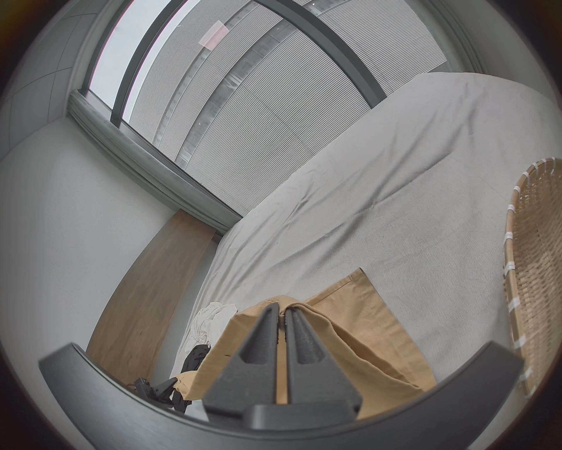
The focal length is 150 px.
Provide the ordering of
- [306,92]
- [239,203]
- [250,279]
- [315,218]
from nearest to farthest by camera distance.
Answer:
[315,218], [250,279], [306,92], [239,203]

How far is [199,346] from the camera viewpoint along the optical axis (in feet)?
1.310

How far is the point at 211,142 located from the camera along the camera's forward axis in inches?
38.81

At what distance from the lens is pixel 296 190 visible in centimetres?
70.9

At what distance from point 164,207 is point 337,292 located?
59.67 inches

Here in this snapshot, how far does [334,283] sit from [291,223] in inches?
12.03

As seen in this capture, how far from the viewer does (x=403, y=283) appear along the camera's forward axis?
0.574 ft

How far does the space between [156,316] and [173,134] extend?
1.306 m

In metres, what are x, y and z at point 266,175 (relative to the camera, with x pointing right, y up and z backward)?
(-0.101, 0.371, -1.100)

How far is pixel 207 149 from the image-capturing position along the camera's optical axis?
1.019 m

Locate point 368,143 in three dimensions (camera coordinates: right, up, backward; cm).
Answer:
(32.3, 29.9, -46.6)

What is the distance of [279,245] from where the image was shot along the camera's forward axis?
504mm

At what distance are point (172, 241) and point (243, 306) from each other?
91.4 centimetres

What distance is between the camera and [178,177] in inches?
40.49

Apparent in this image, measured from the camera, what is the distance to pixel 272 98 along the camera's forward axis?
790 mm

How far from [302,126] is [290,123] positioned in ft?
0.267

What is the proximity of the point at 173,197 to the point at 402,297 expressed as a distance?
1461 mm

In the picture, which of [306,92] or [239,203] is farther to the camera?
[239,203]

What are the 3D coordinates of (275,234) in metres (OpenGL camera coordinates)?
(-0.019, -0.034, -0.573)

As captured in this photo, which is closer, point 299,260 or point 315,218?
point 299,260

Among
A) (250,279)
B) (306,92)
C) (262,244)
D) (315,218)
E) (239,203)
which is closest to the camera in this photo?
(315,218)

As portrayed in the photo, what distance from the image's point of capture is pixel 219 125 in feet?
2.974

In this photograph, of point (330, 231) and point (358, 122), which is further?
point (358, 122)
